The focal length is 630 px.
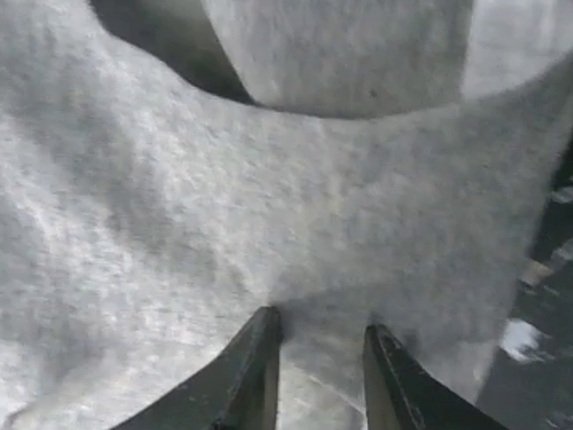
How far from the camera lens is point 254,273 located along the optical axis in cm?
14.4

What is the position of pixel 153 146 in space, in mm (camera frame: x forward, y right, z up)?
(137, -28, 14)

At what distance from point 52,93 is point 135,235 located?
34 millimetres

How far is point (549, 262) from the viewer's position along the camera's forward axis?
13.9cm

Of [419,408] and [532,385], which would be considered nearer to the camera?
[419,408]

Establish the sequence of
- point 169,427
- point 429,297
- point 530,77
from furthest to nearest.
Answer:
point 429,297 → point 530,77 → point 169,427

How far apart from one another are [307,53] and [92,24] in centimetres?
4.3

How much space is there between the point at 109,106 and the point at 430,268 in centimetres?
7.7

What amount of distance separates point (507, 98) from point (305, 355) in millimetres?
76

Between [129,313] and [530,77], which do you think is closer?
[530,77]

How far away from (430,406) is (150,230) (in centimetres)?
7.8

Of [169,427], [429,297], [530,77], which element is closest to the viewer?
[169,427]

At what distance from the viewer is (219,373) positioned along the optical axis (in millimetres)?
106

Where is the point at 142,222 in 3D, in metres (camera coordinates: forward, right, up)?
(0.142, -0.032, -0.002)

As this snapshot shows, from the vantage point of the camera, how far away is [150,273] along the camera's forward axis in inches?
5.75

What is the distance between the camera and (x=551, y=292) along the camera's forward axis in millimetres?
142

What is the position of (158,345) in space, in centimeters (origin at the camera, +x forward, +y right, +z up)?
(15.6, -3.2, -3.2)

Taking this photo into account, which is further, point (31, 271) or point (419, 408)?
point (31, 271)

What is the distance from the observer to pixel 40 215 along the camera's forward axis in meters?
0.14

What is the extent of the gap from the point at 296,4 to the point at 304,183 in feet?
0.12

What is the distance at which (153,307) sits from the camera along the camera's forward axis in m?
0.15

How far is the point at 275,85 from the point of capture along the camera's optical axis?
0.420ft

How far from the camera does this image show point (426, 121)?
0.12 m
